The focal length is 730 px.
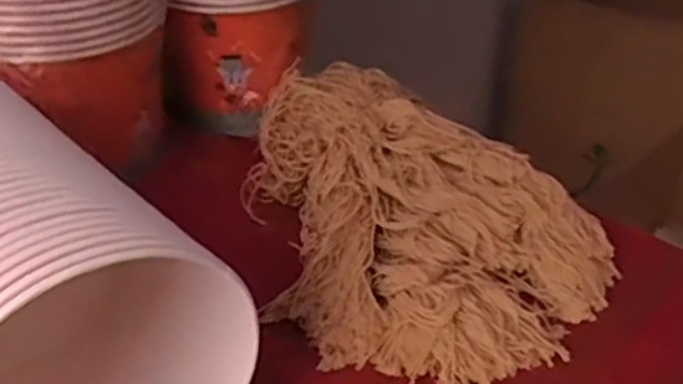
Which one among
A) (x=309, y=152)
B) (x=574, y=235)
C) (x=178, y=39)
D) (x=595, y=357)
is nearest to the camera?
(x=595, y=357)

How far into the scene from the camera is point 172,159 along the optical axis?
0.702 m

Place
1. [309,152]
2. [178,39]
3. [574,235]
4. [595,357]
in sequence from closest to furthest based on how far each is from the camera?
[595,357] → [574,235] → [309,152] → [178,39]

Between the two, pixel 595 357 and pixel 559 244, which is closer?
pixel 595 357

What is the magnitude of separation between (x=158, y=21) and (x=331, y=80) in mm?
155

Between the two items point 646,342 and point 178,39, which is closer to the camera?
point 646,342

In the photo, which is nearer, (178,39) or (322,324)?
(322,324)

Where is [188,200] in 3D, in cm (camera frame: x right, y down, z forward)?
(-13.4, 0.8, 65.9)

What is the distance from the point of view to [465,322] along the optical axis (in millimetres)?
484

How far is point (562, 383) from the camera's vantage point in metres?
0.458

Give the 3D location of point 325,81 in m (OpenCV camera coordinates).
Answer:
(-0.014, -0.100, 0.674)

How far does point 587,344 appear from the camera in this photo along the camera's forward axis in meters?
0.494

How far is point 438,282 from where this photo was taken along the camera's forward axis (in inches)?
19.65

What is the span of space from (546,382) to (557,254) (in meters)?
0.117

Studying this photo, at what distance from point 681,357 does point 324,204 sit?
0.949 feet

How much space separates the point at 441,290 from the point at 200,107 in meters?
0.348

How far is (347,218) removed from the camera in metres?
0.535

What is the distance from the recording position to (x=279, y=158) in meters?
0.620

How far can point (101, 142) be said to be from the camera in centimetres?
65.0

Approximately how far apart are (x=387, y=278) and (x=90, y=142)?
29.6 centimetres

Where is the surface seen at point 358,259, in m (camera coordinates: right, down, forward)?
(0.012, 0.048, 0.514)

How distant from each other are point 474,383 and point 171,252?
222 mm

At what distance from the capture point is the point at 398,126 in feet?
1.972
